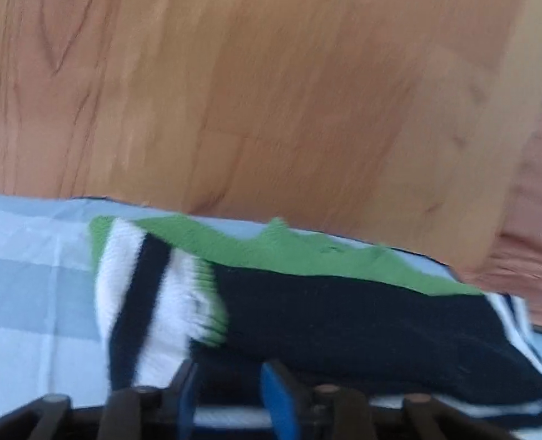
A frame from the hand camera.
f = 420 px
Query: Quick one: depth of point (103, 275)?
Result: Maybe 220 millimeters.
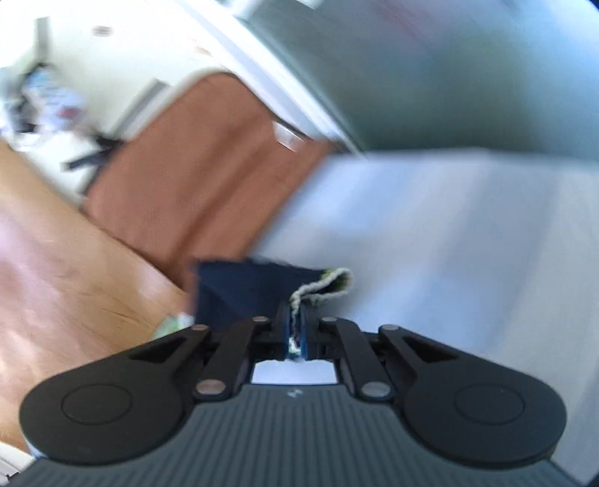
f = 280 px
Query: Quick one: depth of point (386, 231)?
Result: Maybe 173 millimeters.
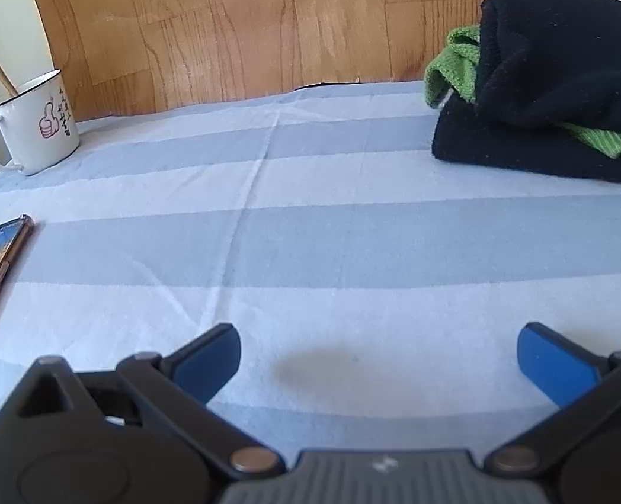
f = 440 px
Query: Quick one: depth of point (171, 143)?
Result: Maybe 364 millimeters.
